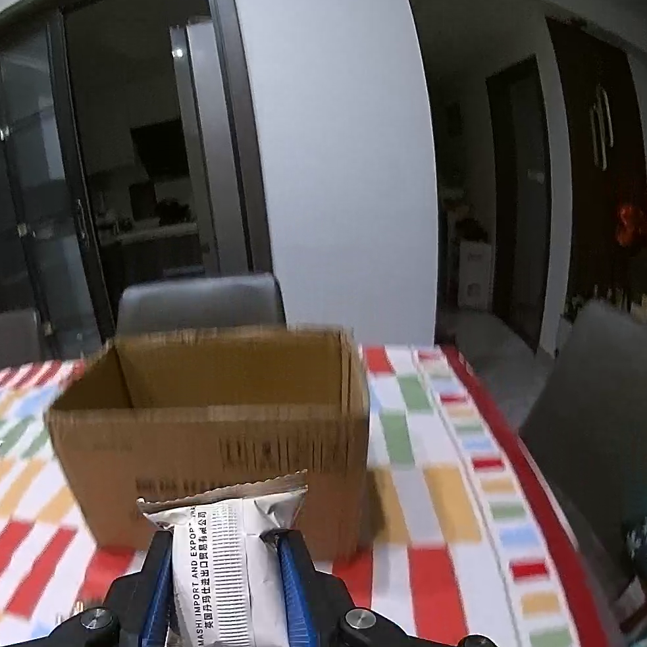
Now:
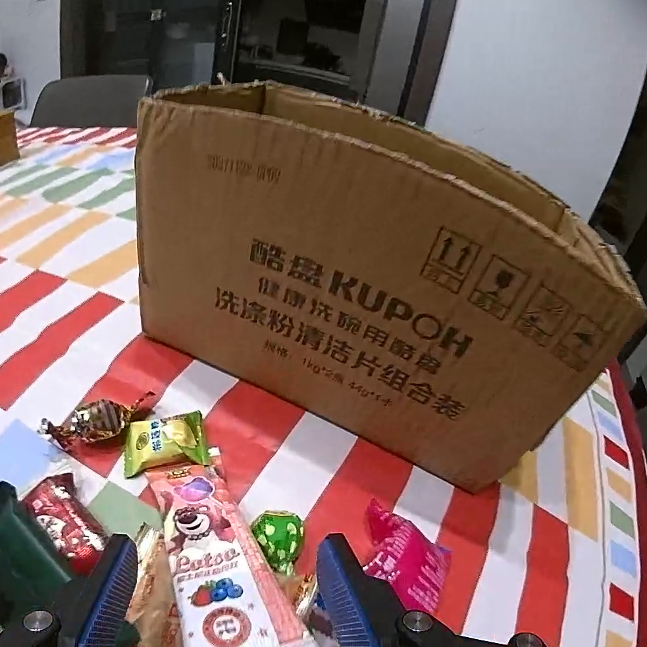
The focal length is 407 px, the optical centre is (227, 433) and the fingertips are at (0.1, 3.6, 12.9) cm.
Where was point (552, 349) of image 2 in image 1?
[320, 470]
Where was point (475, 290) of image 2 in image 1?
[256, 461]
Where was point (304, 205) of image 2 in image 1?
[150, 455]
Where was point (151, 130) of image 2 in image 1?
[56, 433]
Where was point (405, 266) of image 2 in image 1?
[214, 465]
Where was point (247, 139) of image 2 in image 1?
[107, 431]
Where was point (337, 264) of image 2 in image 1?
[182, 477]
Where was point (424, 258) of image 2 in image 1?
[220, 458]
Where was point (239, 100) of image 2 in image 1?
[101, 369]
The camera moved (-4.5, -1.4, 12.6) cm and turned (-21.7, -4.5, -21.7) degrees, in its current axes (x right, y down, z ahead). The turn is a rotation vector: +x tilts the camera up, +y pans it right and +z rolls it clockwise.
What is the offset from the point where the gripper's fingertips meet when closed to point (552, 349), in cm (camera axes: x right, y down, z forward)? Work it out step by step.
Match in image 1: (320, 470)
Lens distortion: too large to triangulate
Depth by eye ≈ 12.1 cm
Right of the camera ≈ 13.0 cm
Down from the camera ≈ -3.4 cm
From the fingertips = (right, down, depth) - fingertips = (13.0, -3.4, 12.1) - (0.1, 3.6, 12.9) = (12.9, -7.0, -0.8) cm
Between the fingers? no
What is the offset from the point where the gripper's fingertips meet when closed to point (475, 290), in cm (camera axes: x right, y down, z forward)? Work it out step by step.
Match in image 1: (256, 461)
Lens distortion: too large to triangulate
Depth by eye ≈ 12.6 cm
Right of the camera ≈ 9.4 cm
Down from the camera ≈ -5.4 cm
From the fingertips = (right, down, depth) - fingertips = (9.4, -5.4, 12.6) - (0.1, 3.6, 12.9) = (9.3, -9.0, -0.3) cm
Between the fingers? no
